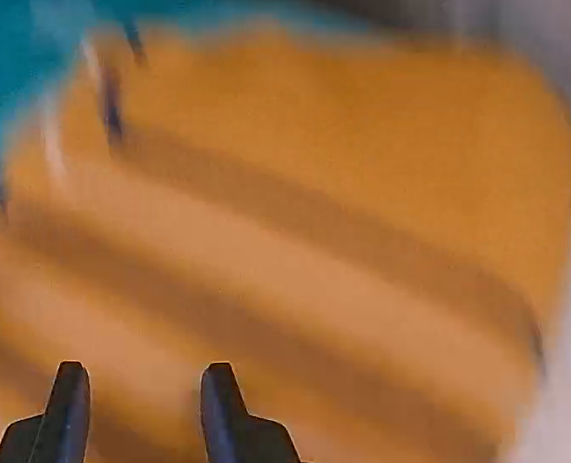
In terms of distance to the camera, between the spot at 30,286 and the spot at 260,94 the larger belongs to the spot at 260,94.
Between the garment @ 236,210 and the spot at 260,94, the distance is 5.5 cm.
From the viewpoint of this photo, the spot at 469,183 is 16.2 cm away.
